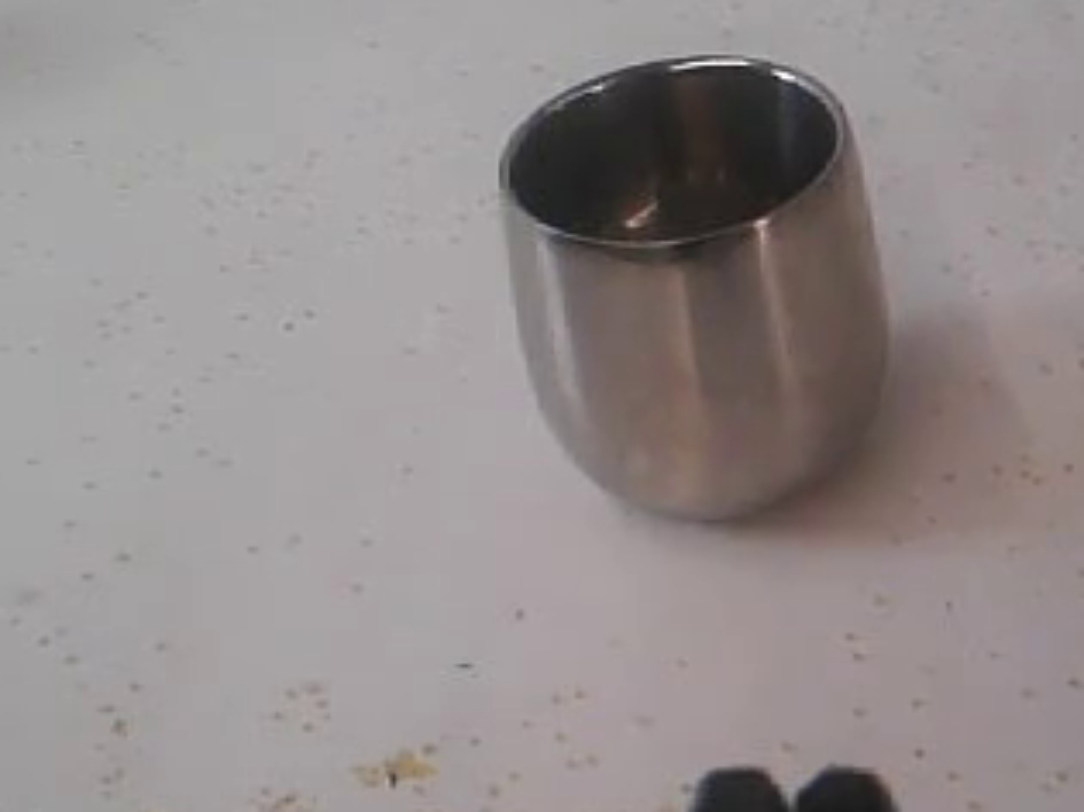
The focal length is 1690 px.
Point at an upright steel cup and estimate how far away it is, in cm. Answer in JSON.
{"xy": [696, 280], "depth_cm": 30.4}
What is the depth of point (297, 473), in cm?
38.1
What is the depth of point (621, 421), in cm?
33.3
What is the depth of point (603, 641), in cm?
33.2
